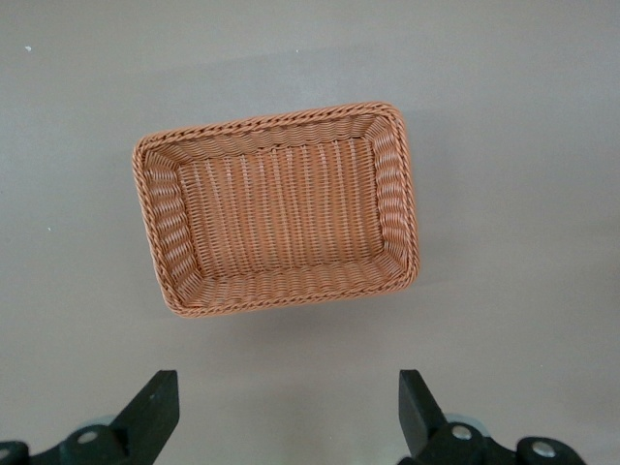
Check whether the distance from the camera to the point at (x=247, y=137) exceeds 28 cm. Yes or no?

Yes.

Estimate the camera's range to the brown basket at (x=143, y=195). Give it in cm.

About 46.9 cm.

